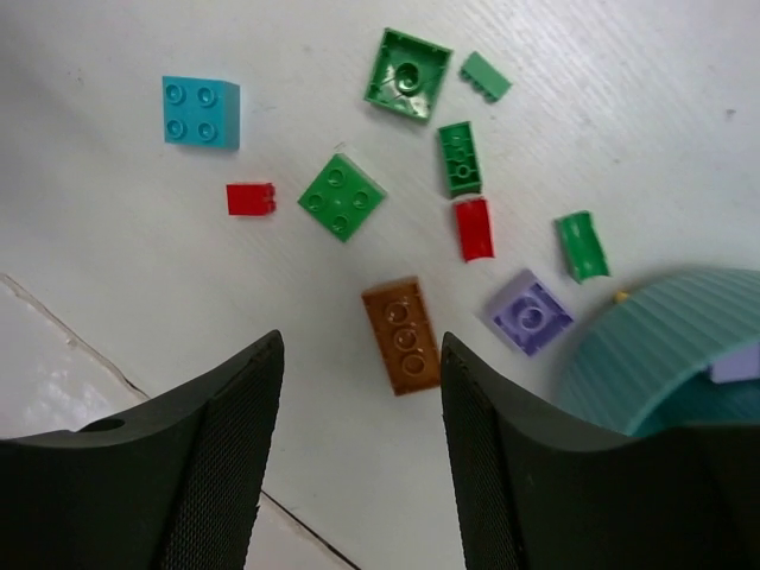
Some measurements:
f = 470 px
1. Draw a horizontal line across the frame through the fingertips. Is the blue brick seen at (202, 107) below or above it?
above
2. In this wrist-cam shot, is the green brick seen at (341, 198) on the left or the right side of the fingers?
left
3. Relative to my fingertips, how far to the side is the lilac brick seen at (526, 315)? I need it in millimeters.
right 80
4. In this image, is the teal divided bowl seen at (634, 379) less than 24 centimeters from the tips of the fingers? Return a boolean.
true
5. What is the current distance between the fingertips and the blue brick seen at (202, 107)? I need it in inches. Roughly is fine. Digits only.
6
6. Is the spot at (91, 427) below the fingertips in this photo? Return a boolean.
true
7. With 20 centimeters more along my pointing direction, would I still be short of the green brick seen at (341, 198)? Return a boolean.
false
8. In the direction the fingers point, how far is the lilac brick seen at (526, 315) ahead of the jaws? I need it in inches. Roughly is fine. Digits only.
2
